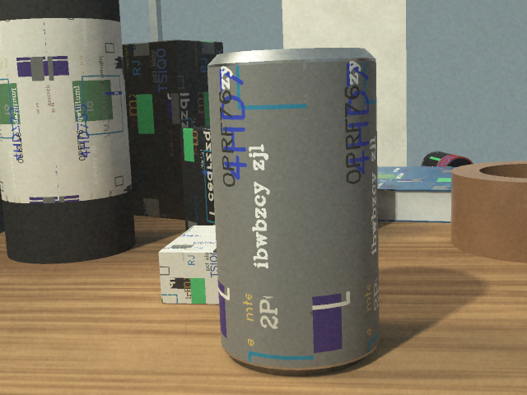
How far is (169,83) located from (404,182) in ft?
0.69

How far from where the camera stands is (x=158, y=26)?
9.757ft

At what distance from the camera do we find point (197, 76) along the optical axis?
58.8 centimetres

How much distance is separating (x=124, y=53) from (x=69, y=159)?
0.18m

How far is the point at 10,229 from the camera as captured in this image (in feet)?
1.53

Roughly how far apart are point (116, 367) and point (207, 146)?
207 mm

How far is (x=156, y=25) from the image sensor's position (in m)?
2.96

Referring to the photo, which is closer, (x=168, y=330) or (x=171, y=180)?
(x=168, y=330)

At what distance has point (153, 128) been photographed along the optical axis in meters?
0.59

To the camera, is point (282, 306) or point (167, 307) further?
point (167, 307)

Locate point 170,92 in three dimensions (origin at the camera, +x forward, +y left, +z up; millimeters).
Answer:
(574, 76, 86)

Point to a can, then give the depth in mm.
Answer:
(296, 206), 252 mm

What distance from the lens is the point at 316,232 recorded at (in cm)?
25.4

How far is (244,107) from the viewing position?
252 millimetres

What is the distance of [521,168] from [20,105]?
1.113ft

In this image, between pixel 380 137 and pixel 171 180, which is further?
pixel 380 137

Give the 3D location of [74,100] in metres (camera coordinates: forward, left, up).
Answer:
(0.443, 0.119, 0.061)

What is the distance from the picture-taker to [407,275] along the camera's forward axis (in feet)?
1.30
